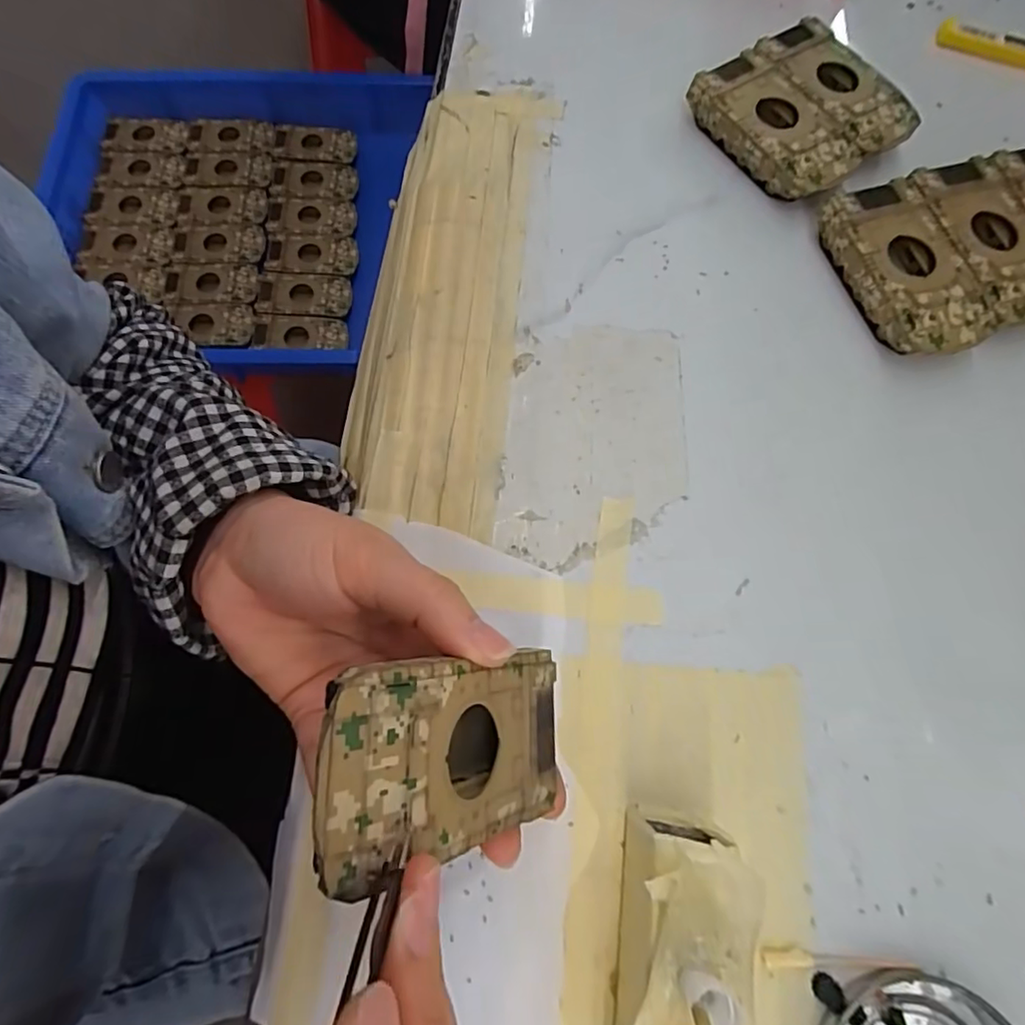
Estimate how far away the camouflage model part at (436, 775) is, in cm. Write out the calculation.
Opposite edges: (371, 664), (371, 896)
True size ≈ 6.6 cm
Apparent size = 896 - 664 = 232 px
Focal length ≈ 590 px
Depth = focal length * true size / apparent size = 590 * 6.6 / 232 = 16.8 cm
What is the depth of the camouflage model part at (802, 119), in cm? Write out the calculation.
Opposite edges: (731, 159), (871, 64)
True size ≈ 9.9 cm
Apparent size = sqrt((871 - 731)^2 + (159 - 64)^2) = 169 px
Depth = focal length * true size / apparent size = 590 * 9.9 / 169 = 34.6 cm
